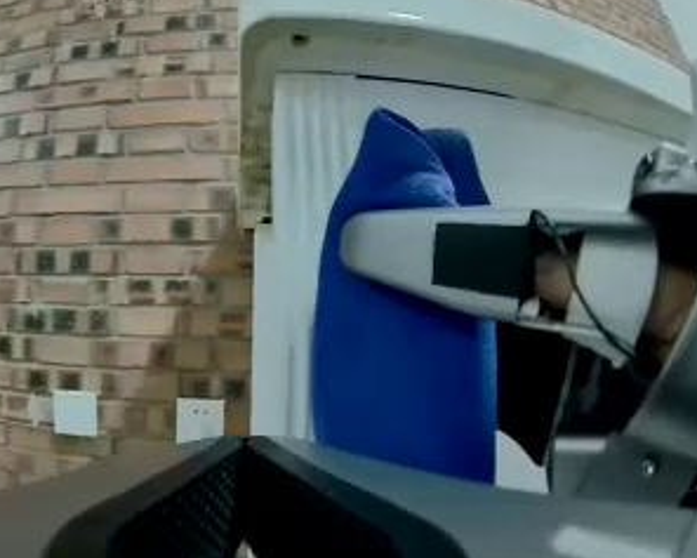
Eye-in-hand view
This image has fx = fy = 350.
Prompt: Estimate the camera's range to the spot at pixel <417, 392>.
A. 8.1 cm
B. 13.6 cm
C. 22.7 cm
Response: B

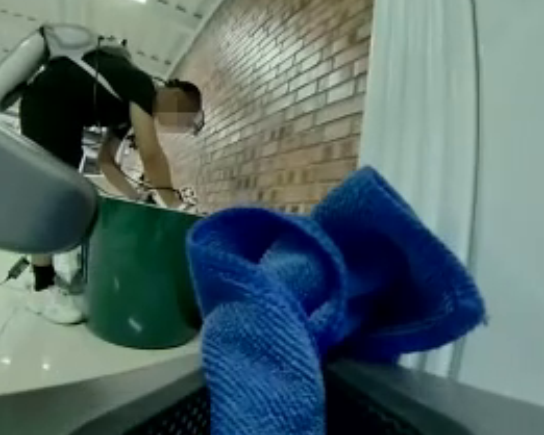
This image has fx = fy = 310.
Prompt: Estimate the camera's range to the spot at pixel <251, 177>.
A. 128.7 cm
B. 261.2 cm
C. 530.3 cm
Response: A

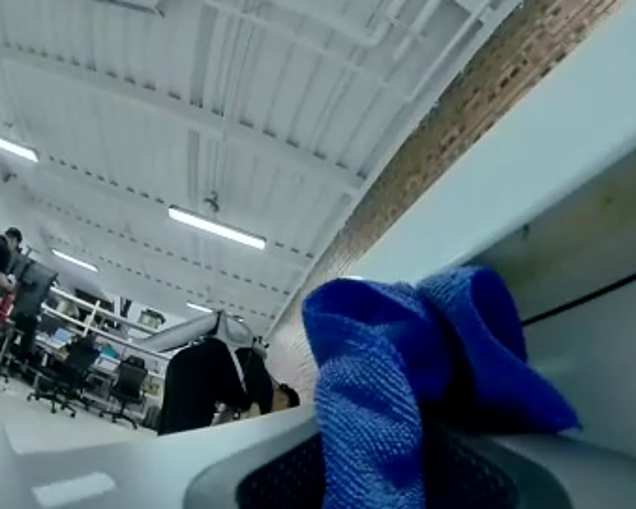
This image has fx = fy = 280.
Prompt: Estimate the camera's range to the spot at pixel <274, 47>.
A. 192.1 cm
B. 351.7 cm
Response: A

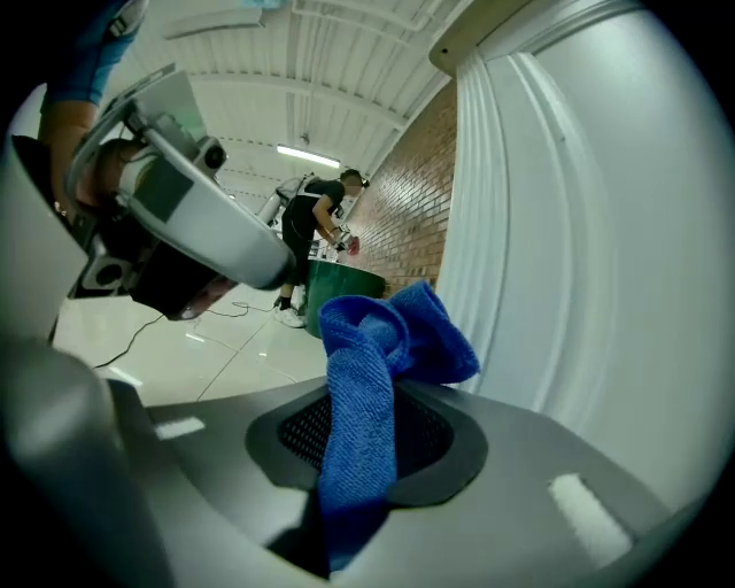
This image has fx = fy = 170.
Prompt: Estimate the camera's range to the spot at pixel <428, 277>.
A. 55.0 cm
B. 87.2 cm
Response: B

